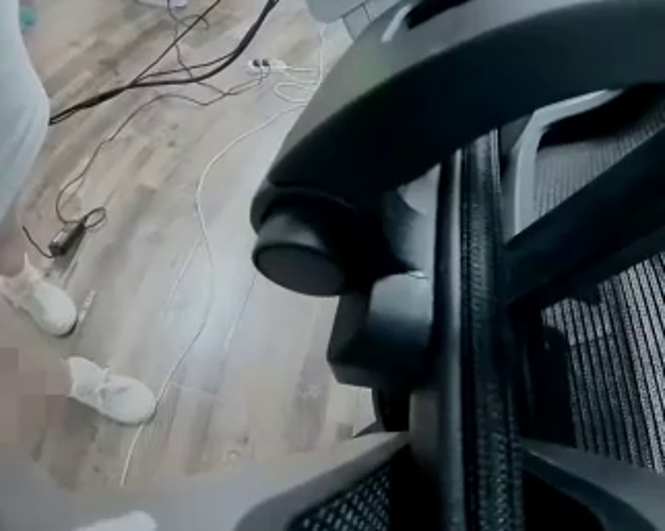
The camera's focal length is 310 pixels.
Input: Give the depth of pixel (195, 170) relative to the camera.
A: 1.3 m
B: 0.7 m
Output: A
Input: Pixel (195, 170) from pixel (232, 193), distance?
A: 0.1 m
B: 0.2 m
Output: B
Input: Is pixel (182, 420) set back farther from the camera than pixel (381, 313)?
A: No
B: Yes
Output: B
